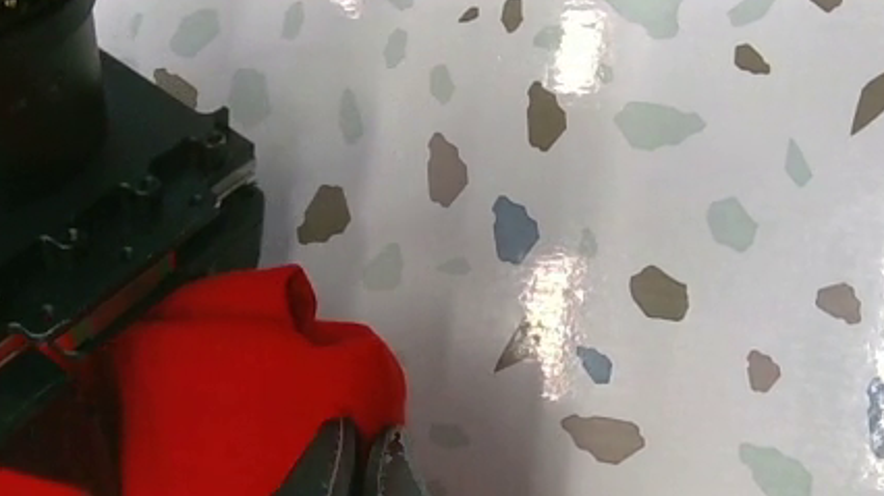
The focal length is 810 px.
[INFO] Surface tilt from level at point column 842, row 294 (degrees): 0
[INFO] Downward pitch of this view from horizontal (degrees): 72
